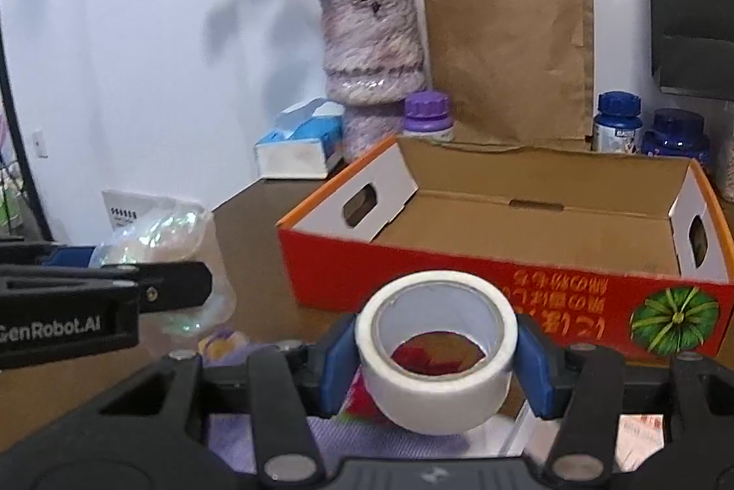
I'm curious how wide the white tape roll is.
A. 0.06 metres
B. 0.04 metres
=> B
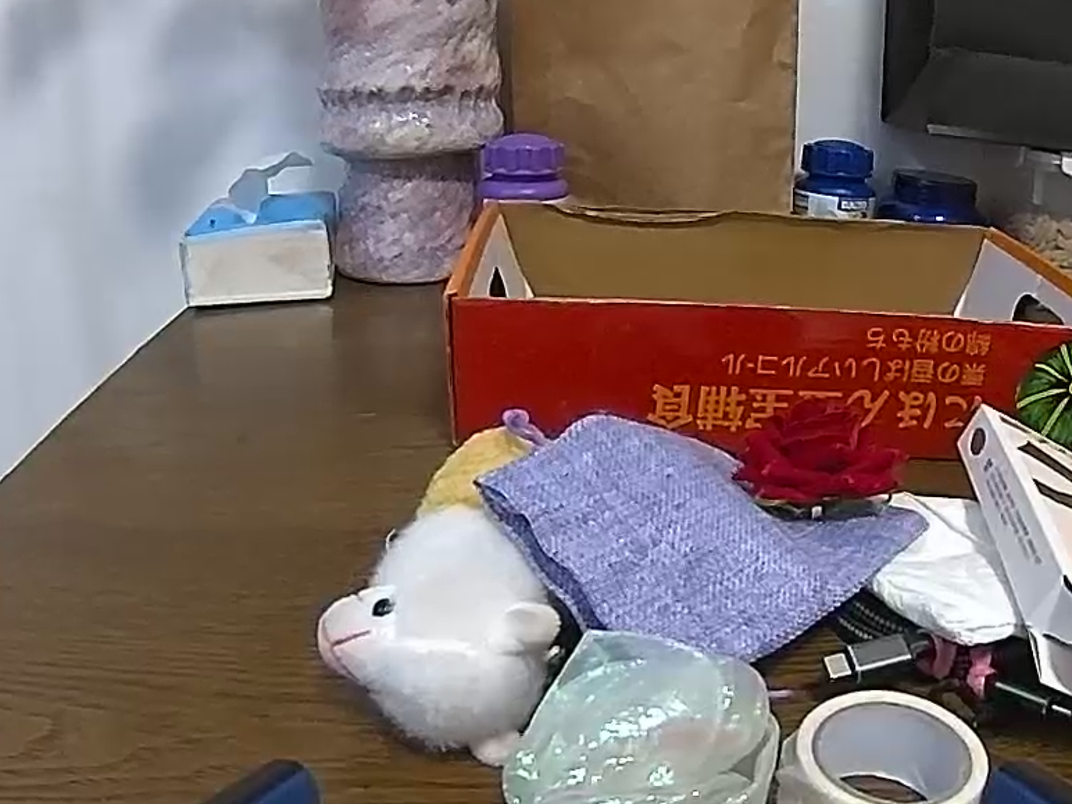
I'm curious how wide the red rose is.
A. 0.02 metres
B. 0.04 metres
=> B
